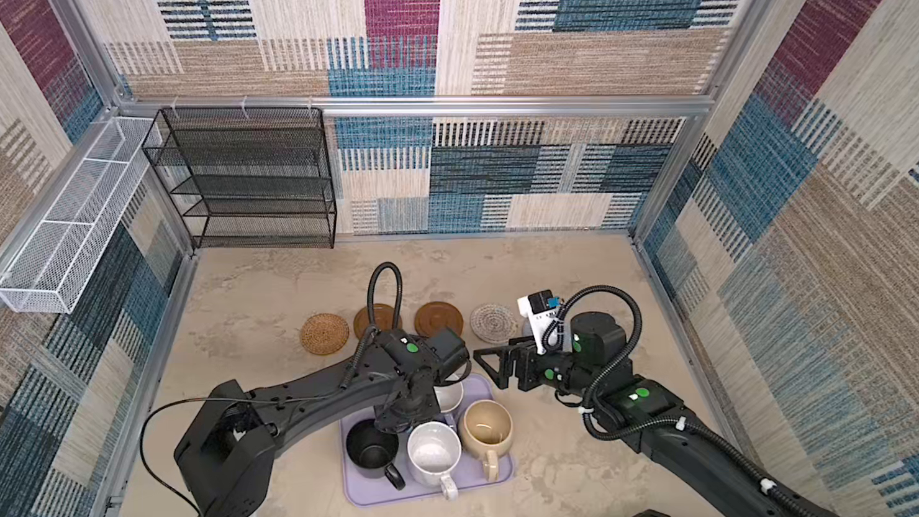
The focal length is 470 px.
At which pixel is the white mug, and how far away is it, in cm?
(434, 448), 86.6 cm
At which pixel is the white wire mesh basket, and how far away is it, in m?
(61, 253), 0.738 m
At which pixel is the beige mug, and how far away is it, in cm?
(486, 425), 89.3 cm
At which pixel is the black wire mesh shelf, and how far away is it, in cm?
(233, 174), 111.1 cm
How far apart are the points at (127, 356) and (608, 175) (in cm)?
116.3
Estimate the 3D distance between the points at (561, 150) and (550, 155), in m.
0.025
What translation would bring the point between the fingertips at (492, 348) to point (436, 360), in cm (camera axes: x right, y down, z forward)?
-10.8, -0.4, -14.7
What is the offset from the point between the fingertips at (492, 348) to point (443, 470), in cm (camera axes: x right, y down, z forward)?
-8.8, 19.4, -3.5
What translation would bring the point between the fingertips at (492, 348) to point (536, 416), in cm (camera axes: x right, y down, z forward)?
11.0, 15.1, 12.3
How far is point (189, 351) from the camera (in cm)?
103.0
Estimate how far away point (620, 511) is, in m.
0.814
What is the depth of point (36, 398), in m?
0.745
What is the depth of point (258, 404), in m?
0.477
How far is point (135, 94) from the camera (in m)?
0.941
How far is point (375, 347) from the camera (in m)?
0.590
